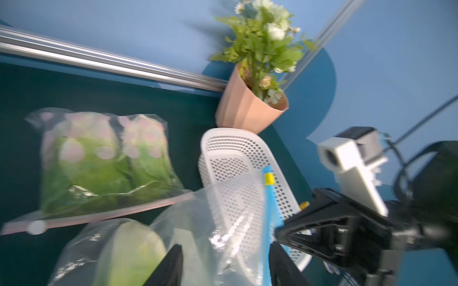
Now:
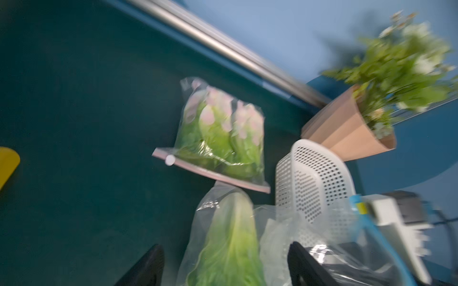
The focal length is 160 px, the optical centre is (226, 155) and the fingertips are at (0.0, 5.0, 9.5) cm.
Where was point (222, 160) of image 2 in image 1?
[115, 194]
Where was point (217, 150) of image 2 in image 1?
[102, 185]
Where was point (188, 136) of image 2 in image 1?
[51, 187]
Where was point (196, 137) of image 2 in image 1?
[62, 185]
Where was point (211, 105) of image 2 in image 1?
[76, 136]
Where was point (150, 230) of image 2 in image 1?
out of view
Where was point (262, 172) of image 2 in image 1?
[177, 181]
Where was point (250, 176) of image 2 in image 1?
[166, 191]
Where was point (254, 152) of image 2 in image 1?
[156, 165]
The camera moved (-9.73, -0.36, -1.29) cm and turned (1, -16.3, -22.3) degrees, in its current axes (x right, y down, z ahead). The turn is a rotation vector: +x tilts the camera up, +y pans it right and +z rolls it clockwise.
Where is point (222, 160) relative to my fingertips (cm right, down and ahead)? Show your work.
Same point in image 1: (115, 194)
Lens distortion: small
Without the rotation = (115, 194) rotated by (-1, 16.3, 22.3) degrees = (166, 160)
Parallax in x = 166 − 222 = -56 px
Pixels from centre = 166 − 226 = -60 px
Depth = (focal length × move right − pixels from centre × move ahead) / parallax = (160 × (-9.73) − (-60) × (-1.29)) / (-56) = (-1556.8 − 77.4) / (-56) = -1634.2 / (-56) = 29.2 cm
Right of the camera = (x − centre x) × depth / focal length = (222 − 226) × 29.2 / 160 = -0.7 cm
Down from the camera = (y − centre y) × depth / focal length = (160 − 155) × 29.2 / 160 = 0.9 cm
From the fingertips = (right, down, depth) − fingertips = (-0.7, 0.9, 29.2) − (0.0, 5.0, 9.5) = (-0.7, -4.1, 19.7) cm
Would the fingertips close on that exact spot? no
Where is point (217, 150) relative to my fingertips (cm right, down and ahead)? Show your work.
Same point in image 1: (102, 185)
Lens distortion: small
Without the rotation = (102, 185) rotated by (-1, 16.3, 22.3) degrees = (160, 149)
Parallax in x = 160 − 217 = -57 px
Pixels from centre = 160 − 226 = -66 px
Depth = (focal length × move right − pixels from centre × move ahead) / parallax = (160 × (-9.73) − (-66) × (-1.29)) / (-57) = (-1556.8 − 85.14) / (-57) = -1641.94 / (-57) = 28.8 cm
Right of the camera = (x − centre x) × depth / focal length = (217 − 226) × 28.8 / 160 = -1.6 cm
Down from the camera = (y − centre y) × depth / focal length = (150 − 155) × 28.8 / 160 = -0.9 cm
From the fingertips = (right, down, depth) − fingertips = (-1.6, -0.9, 28.8) − (0.0, 5.0, 9.5) = (-1.6, -5.9, 19.3) cm
Would the fingertips close on that exact spot? no
